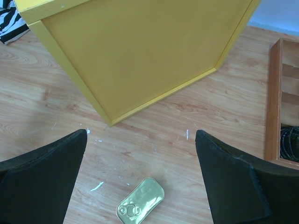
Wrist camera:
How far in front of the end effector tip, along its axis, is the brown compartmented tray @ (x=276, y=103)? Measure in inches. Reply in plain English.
Along the tool axis, the brown compartmented tray @ (x=276, y=103) sits beyond the tool tip by 8.7 in.
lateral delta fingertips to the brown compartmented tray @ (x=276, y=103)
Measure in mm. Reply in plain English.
The side offset from the fingertips to the brown compartmented tray @ (x=276, y=103) works out to 322 mm right.
